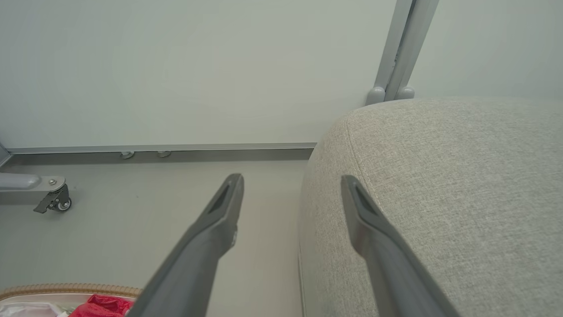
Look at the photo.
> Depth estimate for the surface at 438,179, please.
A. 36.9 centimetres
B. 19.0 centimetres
B.
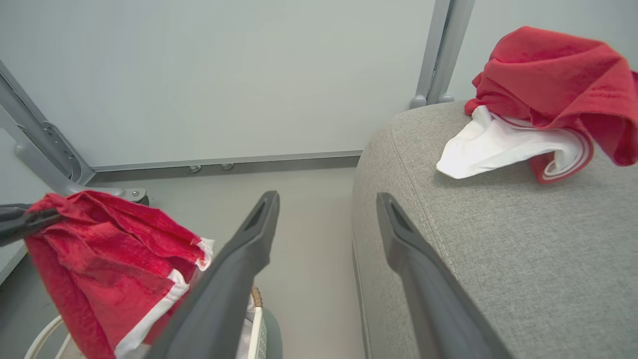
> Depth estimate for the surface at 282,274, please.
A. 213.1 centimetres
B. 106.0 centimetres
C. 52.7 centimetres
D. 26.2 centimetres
C.
